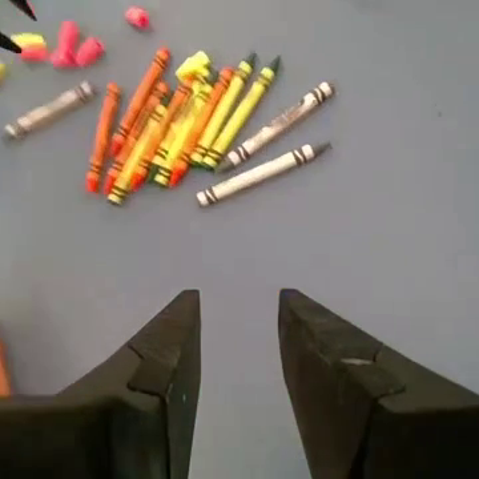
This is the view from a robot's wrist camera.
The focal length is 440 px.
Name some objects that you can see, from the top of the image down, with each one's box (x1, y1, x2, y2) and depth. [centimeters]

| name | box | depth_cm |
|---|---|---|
| pink eraser cap | [57, 20, 80, 52] | 35.6 |
| pink eraser cap | [75, 37, 105, 67] | 34.4 |
| pink eraser cap | [49, 47, 77, 69] | 35.1 |
| orange crayon | [110, 48, 170, 156] | 32.0 |
| yellow crayon | [190, 52, 255, 166] | 29.3 |
| yellow crayon | [202, 57, 279, 169] | 28.7 |
| orange crayon | [169, 68, 234, 188] | 29.8 |
| orange crayon | [104, 81, 170, 194] | 31.4 |
| yellow crayon | [153, 81, 213, 188] | 29.4 |
| orange crayon | [132, 81, 193, 190] | 30.6 |
| white crayon | [216, 81, 335, 173] | 27.4 |
| white crayon | [4, 81, 94, 140] | 34.3 |
| orange crayon | [85, 82, 121, 193] | 32.7 |
| yellow crayon | [108, 102, 166, 205] | 30.0 |
| white crayon | [197, 142, 330, 206] | 26.7 |

